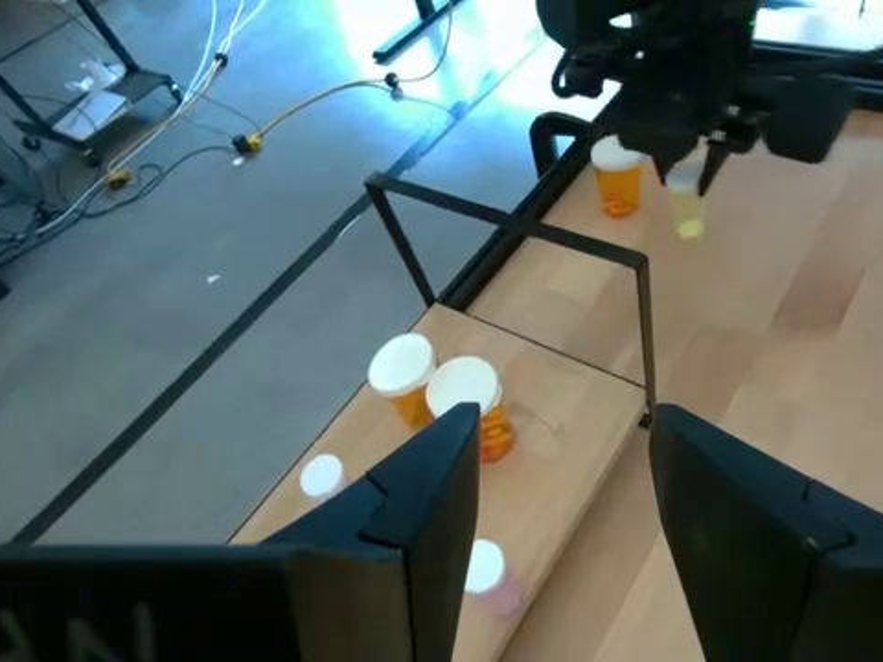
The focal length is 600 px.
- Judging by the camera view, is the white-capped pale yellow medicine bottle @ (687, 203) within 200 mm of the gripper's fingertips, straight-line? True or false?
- False.
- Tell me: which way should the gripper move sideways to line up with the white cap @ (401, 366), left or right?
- Left.
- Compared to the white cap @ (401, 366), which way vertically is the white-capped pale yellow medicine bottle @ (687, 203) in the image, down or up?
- Up.
